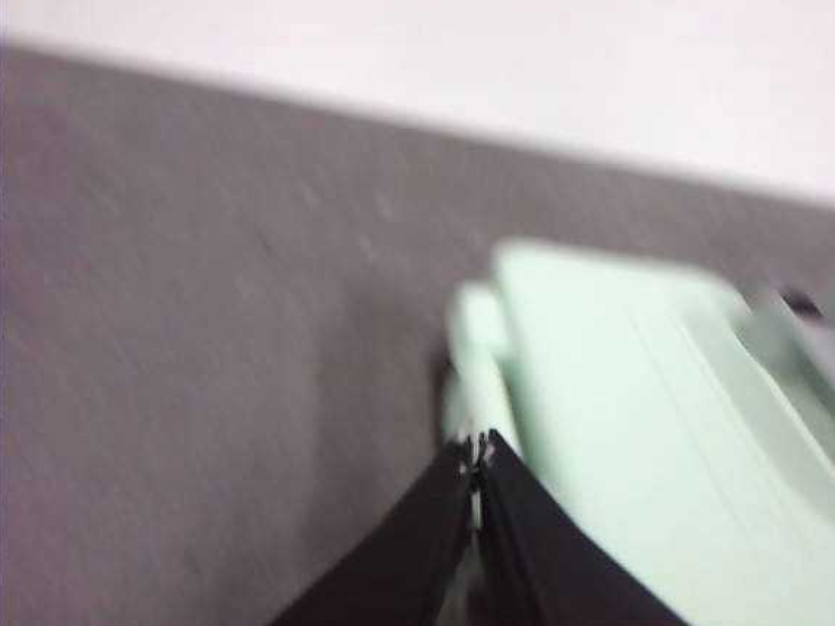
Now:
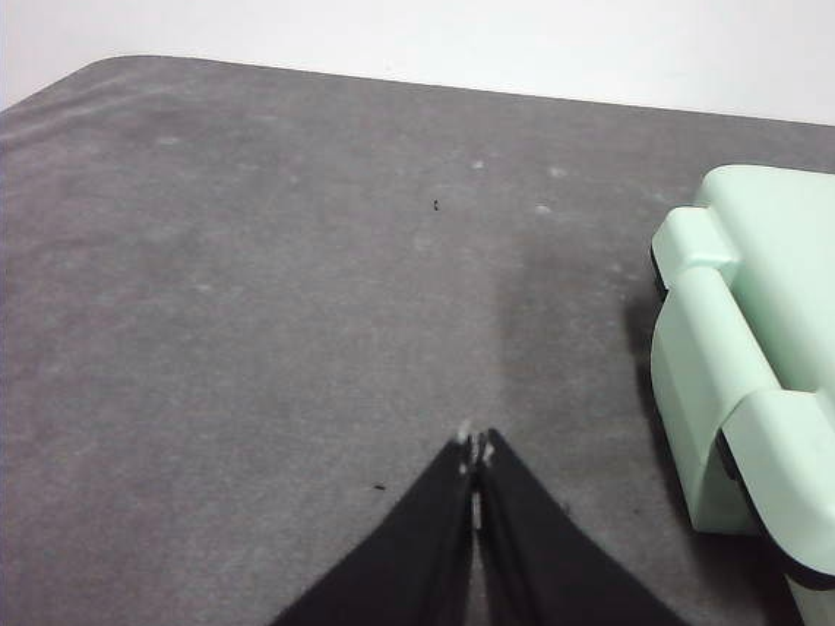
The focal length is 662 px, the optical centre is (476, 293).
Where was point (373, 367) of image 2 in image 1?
[191, 434]
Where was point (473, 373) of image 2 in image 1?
[288, 435]
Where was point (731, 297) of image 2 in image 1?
[502, 385]
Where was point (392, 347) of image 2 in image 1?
[211, 410]
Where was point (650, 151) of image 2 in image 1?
[474, 183]
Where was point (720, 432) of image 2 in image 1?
hidden
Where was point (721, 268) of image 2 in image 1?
[496, 354]
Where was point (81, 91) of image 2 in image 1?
out of view
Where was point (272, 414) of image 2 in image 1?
[88, 491]
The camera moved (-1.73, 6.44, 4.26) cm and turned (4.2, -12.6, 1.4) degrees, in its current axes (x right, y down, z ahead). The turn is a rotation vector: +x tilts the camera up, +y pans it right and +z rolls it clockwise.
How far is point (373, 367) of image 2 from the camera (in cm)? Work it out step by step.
In image 1: (191, 434)
Lens distortion: small
With the camera's turn undone = (191, 434) rotated by (-4.2, 12.6, -1.4) degrees = (351, 480)
Disparity in y = 480 - 367 = 113 px
Pixels from centre = 480 - 293 = 187 px
Depth = (focal length * move down - pixels from centre * move ahead) / disparity = (662 * 6.44 - 187 * 4.26) / 113 = (4263.28 - 796.62) / 113 = 3466.66 / 113 = 30.7 cm
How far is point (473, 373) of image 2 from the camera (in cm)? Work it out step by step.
In image 1: (288, 435)
Lens distortion: small
With the camera's turn undone = (288, 435) rotated by (-4.2, 12.6, -1.4) degrees = (440, 483)
Disparity in y = 483 - 373 = 110 px
Pixels from centre = 483 - 293 = 190 px
Depth = (focal length * move down - pixels from centre * move ahead) / disparity = (662 * 6.44 - 190 * 4.26) / 110 = (4263.28 - 809.4) / 110 = 3453.88 / 110 = 31.4 cm
